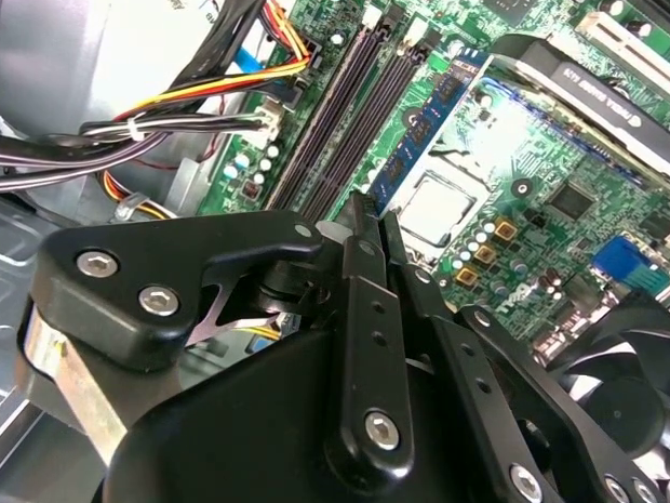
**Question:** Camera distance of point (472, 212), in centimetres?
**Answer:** About 24.7 cm

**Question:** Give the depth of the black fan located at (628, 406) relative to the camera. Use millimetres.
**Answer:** About 189 mm

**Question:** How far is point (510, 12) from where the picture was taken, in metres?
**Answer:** About 0.202 m

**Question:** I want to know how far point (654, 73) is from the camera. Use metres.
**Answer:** About 0.200 m

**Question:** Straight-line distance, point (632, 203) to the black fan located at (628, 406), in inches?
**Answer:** About 4.7 in

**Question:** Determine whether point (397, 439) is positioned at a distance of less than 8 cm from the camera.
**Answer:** Yes

